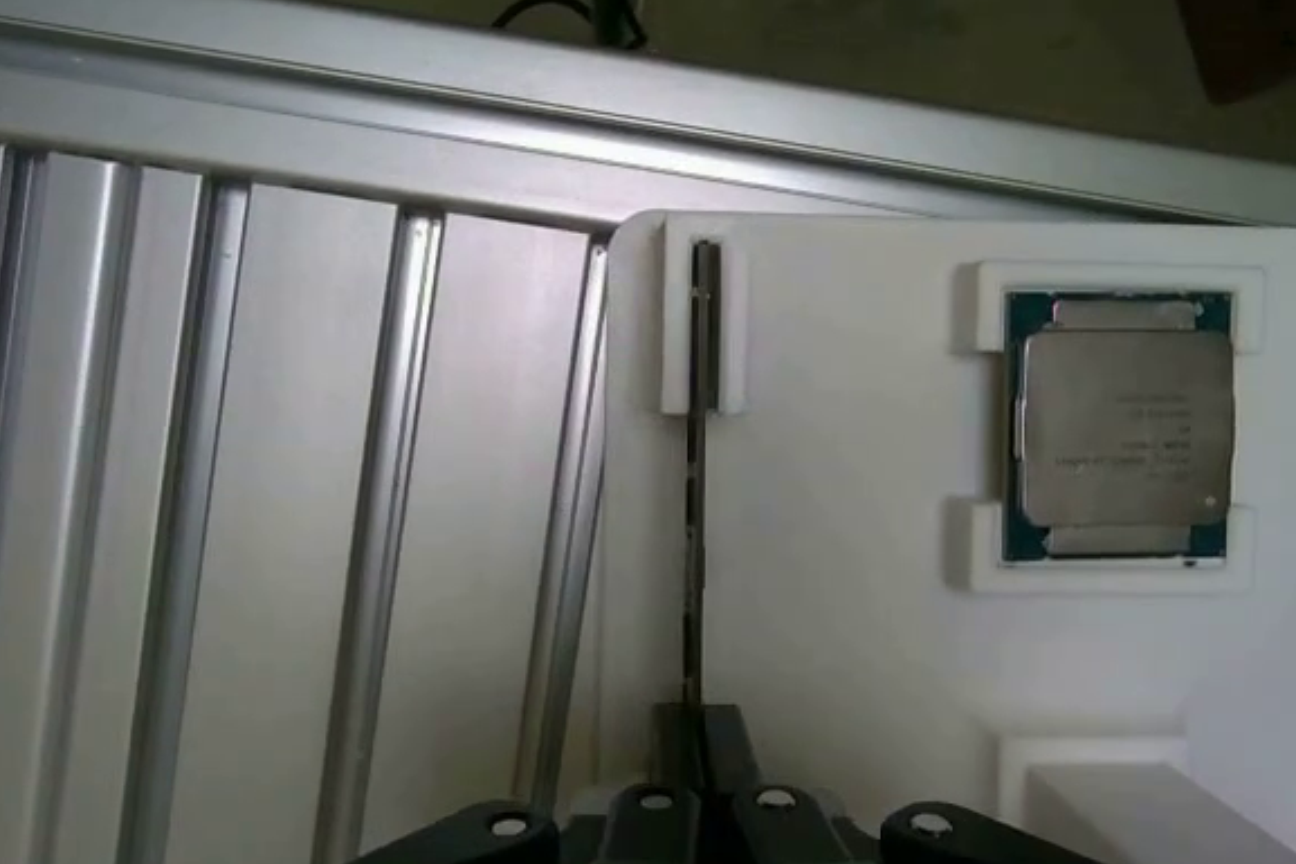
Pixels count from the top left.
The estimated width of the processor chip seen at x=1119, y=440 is 0.043m.
